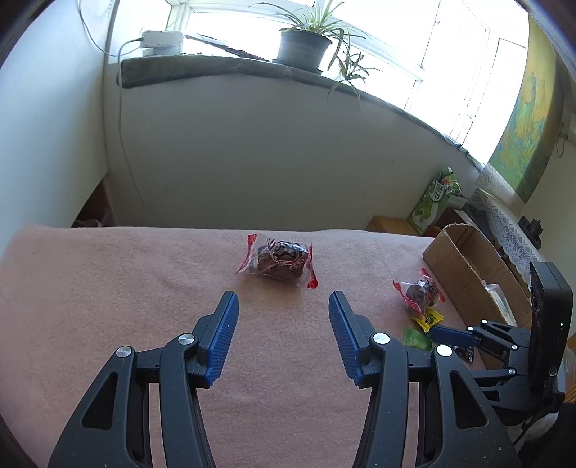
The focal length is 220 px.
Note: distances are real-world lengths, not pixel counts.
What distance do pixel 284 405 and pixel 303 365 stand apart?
0.038 metres

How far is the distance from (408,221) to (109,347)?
1093mm

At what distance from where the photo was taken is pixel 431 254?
0.281 meters

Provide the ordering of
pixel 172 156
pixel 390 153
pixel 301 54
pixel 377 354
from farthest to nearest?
pixel 390 153 → pixel 172 156 → pixel 301 54 → pixel 377 354

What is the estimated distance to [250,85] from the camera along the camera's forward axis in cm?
43.2

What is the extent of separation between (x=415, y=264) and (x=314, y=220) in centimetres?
53.5

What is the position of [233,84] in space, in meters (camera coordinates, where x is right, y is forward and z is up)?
(-0.120, 0.421, 0.364)

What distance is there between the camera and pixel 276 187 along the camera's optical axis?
0.663 m

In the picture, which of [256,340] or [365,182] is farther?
[365,182]

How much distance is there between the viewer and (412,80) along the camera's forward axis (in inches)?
42.96

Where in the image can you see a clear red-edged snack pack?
(279,262)

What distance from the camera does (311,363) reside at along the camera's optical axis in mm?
160

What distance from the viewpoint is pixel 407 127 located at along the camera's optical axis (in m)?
0.587

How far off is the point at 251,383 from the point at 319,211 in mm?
685

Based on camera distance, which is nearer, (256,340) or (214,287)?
(256,340)

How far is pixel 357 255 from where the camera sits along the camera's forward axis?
26.7cm

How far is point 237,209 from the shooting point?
689 millimetres

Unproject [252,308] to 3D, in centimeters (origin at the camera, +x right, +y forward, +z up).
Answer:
(-2.7, 18.4, -6.0)
